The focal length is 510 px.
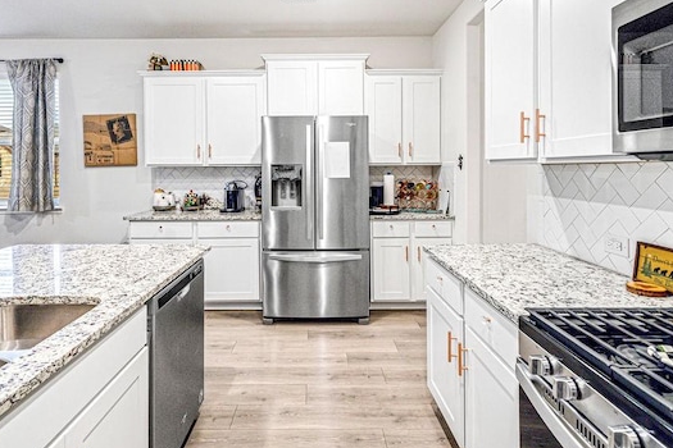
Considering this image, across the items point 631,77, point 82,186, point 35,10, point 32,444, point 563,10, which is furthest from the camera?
point 82,186

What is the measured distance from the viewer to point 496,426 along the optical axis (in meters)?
1.74

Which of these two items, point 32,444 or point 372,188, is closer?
point 32,444

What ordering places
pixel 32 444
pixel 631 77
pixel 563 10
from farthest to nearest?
pixel 563 10 → pixel 631 77 → pixel 32 444

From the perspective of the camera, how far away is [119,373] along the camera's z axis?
1533mm

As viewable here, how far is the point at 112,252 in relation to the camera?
2.47 meters

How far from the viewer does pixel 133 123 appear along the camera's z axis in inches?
204

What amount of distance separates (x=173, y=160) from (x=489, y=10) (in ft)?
10.8

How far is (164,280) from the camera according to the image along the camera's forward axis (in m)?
1.93

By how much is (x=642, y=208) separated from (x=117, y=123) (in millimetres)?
4773

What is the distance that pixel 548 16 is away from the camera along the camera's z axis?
197 cm

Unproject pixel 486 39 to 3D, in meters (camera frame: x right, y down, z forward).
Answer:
(0.77, -0.95, 2.65)

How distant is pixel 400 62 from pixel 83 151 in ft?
11.0

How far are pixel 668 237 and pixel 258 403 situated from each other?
2.14 meters

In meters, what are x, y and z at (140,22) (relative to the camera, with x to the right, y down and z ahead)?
(-1.79, -1.85, 4.60)

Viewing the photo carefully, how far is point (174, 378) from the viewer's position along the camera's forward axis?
2.14m

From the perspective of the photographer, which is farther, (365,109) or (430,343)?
(365,109)

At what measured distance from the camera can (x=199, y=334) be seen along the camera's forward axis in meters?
2.55

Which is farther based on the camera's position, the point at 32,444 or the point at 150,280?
the point at 150,280

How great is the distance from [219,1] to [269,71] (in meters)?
0.81

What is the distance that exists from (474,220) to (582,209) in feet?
6.25

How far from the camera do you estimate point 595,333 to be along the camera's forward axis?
1.29 metres

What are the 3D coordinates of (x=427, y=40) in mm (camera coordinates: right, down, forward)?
(922, -1871, 5220)
